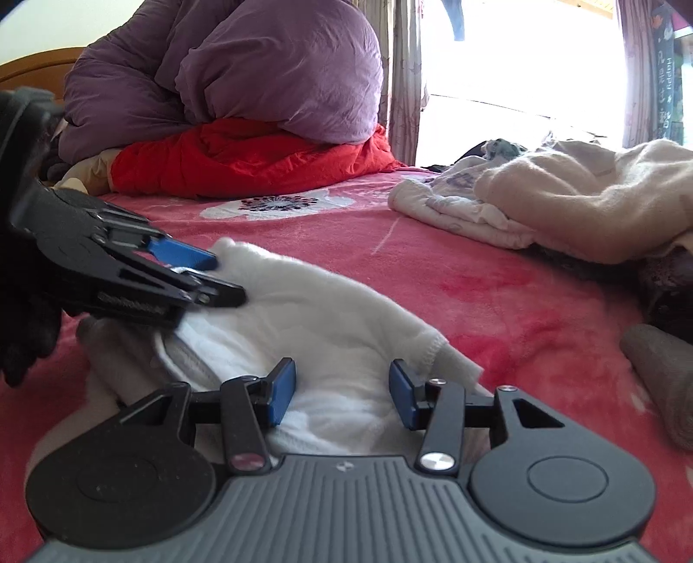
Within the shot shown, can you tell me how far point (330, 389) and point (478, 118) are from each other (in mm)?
3394

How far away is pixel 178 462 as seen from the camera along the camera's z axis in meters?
0.051

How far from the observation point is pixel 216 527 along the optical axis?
3.8 centimetres

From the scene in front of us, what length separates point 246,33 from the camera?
16.35 inches

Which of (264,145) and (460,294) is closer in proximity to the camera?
(460,294)

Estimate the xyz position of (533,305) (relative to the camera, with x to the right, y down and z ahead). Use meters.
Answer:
(0.165, 0.011, 0.243)

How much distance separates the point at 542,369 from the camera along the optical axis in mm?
183

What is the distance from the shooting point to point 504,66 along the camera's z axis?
2253 millimetres

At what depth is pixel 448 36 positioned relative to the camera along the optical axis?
77.88 inches

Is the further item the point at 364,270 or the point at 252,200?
the point at 252,200

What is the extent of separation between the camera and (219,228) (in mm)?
368

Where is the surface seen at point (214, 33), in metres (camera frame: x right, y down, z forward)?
(-0.250, -0.505, 0.437)

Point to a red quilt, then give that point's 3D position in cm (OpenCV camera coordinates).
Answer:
(243,156), at (-17.7, -24.2, 51.8)

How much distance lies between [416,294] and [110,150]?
0.728m

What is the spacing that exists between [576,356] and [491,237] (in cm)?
20.2

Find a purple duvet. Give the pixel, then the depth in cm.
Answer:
(243, 65), 43.9 cm

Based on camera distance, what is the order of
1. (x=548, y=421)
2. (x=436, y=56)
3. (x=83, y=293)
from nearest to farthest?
(x=548, y=421) < (x=83, y=293) < (x=436, y=56)

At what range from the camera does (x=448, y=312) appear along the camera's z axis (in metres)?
0.236

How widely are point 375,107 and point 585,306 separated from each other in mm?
664
